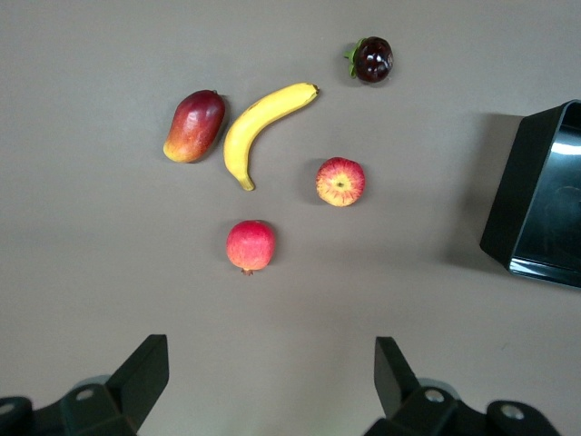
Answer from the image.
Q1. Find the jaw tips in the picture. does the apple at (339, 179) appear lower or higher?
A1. In the picture, the apple at (339, 179) appears higher than the jaw tips.

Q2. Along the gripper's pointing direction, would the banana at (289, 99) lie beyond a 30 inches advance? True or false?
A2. False

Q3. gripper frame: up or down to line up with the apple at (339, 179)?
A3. The gripper should go up.

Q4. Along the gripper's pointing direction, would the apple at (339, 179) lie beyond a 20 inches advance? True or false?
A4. False

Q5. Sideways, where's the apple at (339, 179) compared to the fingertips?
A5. Close to 77 millimeters right.

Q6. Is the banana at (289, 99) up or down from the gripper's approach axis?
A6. Go up.

